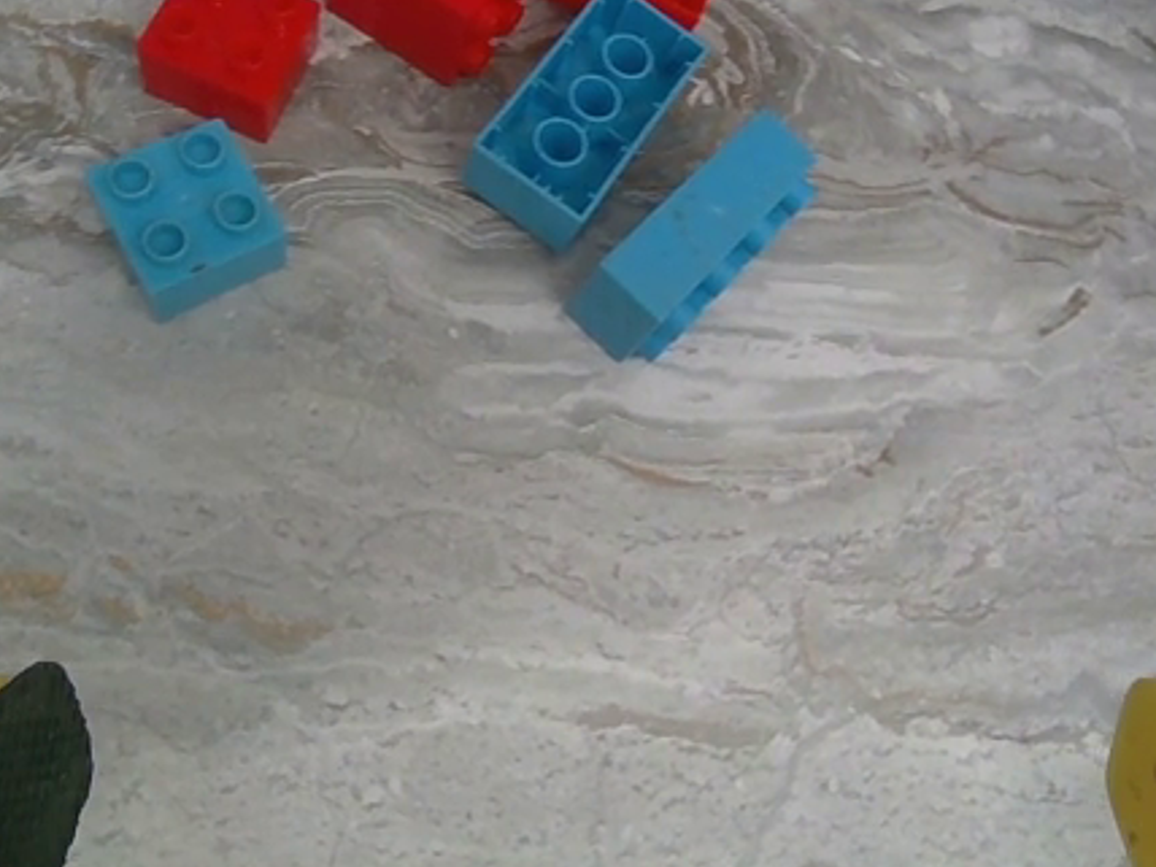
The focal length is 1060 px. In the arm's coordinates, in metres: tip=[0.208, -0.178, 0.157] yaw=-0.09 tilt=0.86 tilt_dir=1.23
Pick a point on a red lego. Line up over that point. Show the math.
Red lego: at (225, 47)
Spot straight below the gripper: (401, 747)
Gap right in the picture ~ -0.053 m
Gap up in the picture ~ 0.148 m
Picture right, in the arm's axes = (cos(yaw), sin(yaw)) = (cos(-0.09), sin(-0.09)) = (0.996, -0.090)
Picture up, in the arm's axes = (-sin(yaw), cos(yaw)) = (0.090, 0.996)
Move = gap right * picture right + gap up * picture up = -0.053 * (0.996, -0.090) + 0.148 * (0.090, 0.996) = (-0.039, 0.152) m
New position = tip + move = (0.208, -0.178) + (-0.039, 0.152) = (0.169, -0.026) m
Length of the move = sqrt((-0.039)**2 + 0.152**2) = 0.157 m
Lined up already (within 0.02 m)? 0.157 >= 0.02, so no
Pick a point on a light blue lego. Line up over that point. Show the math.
Light blue lego: at (549, 160)
Spot straight below the gripper: (401, 747)
Gap right in the picture ~ 0.023 m
Gap up in the picture ~ 0.130 m
Picture right, in the arm's axes = (cos(yaw), sin(yaw)) = (cos(-0.09), sin(-0.09)) = (0.996, -0.090)
Picture up, in the arm's axes = (-sin(yaw), cos(yaw)) = (0.090, 0.996)
Move = gap right * picture right + gap up * picture up = 0.023 * (0.996, -0.090) + 0.130 * (0.090, 0.996) = (0.035, 0.127) m
New position = tip + move = (0.208, -0.178) + (0.035, 0.127) = (0.243, -0.051) m
Length of the move = sqrt(0.035**2 + 0.127**2) = 0.132 m
Lined up already (within 0.02 m)? 0.132 >= 0.02, so no
